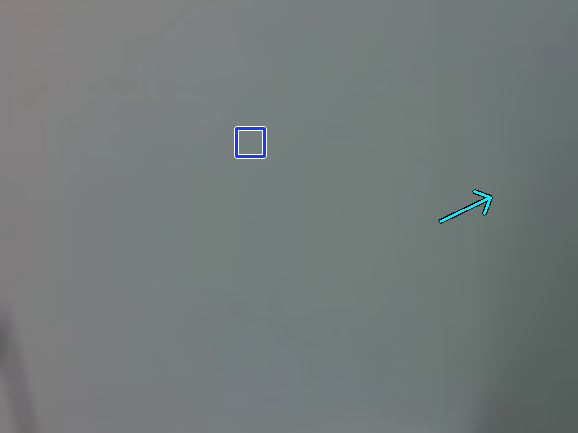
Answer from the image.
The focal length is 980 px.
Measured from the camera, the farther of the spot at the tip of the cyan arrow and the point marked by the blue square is the spot at the tip of the cyan arrow.
